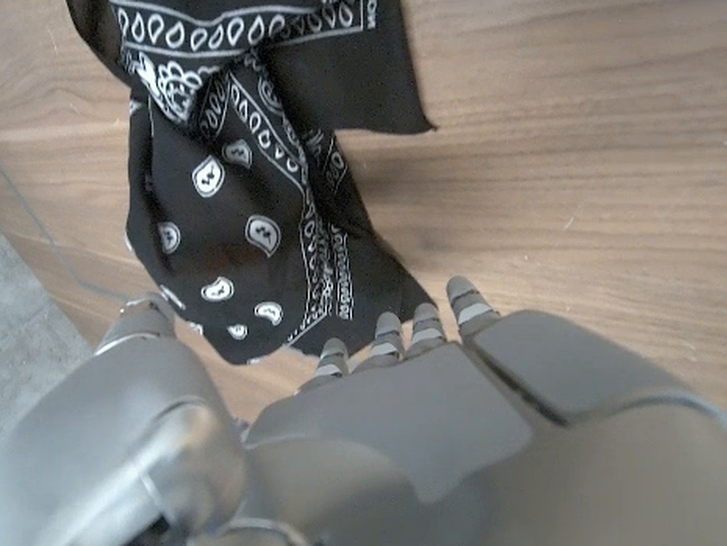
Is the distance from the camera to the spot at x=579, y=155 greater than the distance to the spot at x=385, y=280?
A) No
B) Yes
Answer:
A) No
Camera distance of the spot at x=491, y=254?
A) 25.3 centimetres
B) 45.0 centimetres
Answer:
A) 25.3 centimetres
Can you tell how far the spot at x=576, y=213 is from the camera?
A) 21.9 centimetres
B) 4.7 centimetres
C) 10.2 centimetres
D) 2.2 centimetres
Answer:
A) 21.9 centimetres
